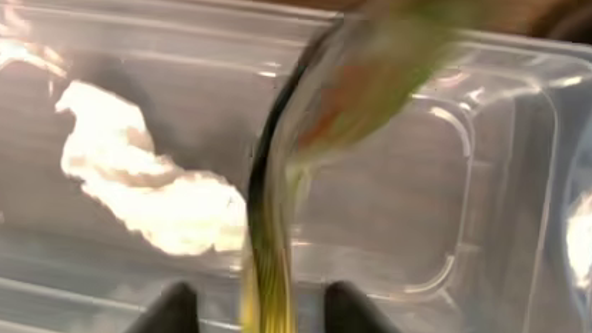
(1) Work out how far the spot at (561,283) is from the camera's viewpoint.
Options: 17.8 centimetres | 37.4 centimetres
Solution: 17.8 centimetres
(2) For this image, determine the depth of the spot at (412,283).
Options: 39.5 centimetres | 26.3 centimetres
Solution: 26.3 centimetres
(3) What's the depth to the spot at (441,242)?
Options: 26.2 centimetres | 18.2 centimetres
Solution: 26.2 centimetres
(4) the spot at (418,10) or the spot at (579,135) nearer to camera
Options: the spot at (418,10) | the spot at (579,135)
Solution: the spot at (579,135)
(5) distance from camera to the spot at (368,3)?
Options: 6.6 centimetres | 52.9 centimetres | 26.4 centimetres | 13.2 centimetres
Solution: 26.4 centimetres
(6) what is distance of the spot at (394,233) to the camera
Options: 26.2 centimetres | 13.9 centimetres | 49.5 centimetres | 7.4 centimetres
Solution: 26.2 centimetres
(7) need distance the spot at (418,10) to the spot at (561,283)
Options: 8.4 centimetres | 15.8 centimetres | 4.5 centimetres | 2.4 centimetres
Solution: 15.8 centimetres
